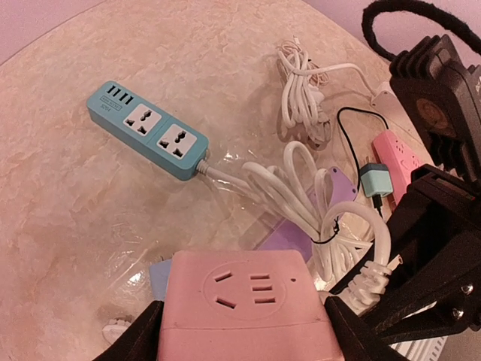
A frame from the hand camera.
1. If the arm picks up the plug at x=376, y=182 and sets it down on the teal power strip, is its sideways motion in the image rightward?
(a) no
(b) yes
a
2. In the camera's image, would moving the teal power strip straight to the left head it toward the plug?
(a) no
(b) yes
a
